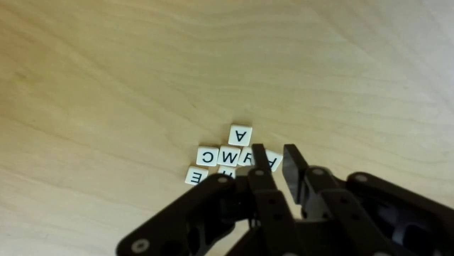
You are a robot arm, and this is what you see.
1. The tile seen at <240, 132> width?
19 mm
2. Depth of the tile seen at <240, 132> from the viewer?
226 mm
